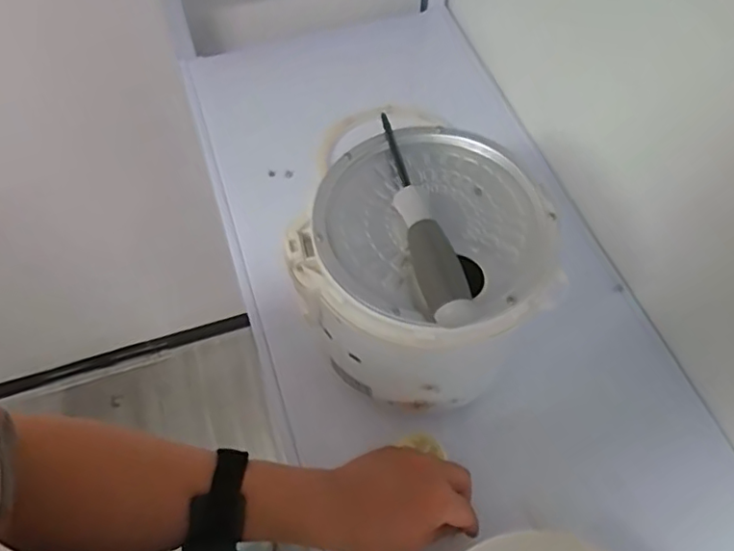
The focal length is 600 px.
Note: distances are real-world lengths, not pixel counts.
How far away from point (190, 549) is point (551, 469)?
1.016ft

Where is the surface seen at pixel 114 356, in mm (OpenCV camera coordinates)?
(-660, 213, 1592)

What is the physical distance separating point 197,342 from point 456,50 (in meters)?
1.089

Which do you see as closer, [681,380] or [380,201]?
[380,201]

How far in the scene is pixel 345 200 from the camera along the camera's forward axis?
0.475 metres

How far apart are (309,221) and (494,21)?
1.935ft

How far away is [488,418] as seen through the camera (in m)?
0.557

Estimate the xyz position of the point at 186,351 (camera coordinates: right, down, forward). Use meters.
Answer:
(-0.496, 0.207, 1.664)

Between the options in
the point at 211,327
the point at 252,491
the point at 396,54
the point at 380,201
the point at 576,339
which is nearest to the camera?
the point at 252,491

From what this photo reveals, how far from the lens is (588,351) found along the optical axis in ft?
1.903

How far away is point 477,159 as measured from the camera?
50.6cm

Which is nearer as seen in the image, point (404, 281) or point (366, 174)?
point (404, 281)

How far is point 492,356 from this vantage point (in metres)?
0.568

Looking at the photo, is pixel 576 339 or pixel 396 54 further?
pixel 396 54

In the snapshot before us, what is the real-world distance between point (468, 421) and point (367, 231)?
0.712 feet

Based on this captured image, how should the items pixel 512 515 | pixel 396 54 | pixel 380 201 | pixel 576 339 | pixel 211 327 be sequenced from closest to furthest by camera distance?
1. pixel 380 201
2. pixel 512 515
3. pixel 576 339
4. pixel 396 54
5. pixel 211 327

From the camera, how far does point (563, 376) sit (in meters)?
0.565

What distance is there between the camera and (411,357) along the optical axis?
52.7 centimetres

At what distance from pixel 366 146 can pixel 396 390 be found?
0.211 meters

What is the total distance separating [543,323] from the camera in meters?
0.578

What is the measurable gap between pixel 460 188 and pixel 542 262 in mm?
93

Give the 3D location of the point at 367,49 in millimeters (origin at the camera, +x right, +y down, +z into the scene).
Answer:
(2, -348, 928)

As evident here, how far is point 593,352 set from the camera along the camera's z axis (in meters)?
0.581
